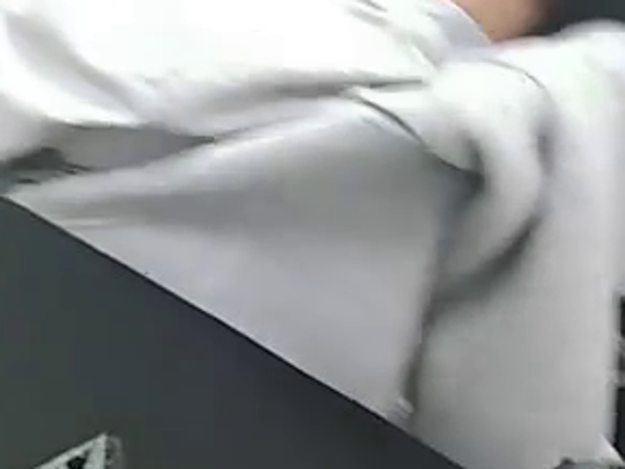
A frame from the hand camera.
pixel x=1, y=197 observed depth = 51.6 cm
real distance pixel x=520, y=169 to pixel x=1, y=197 = 26.6 cm
line length pixel x=336, y=106 to pixel x=351, y=253 = 7.7 cm
camera-to-pixel x=197, y=228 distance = 52.3 cm
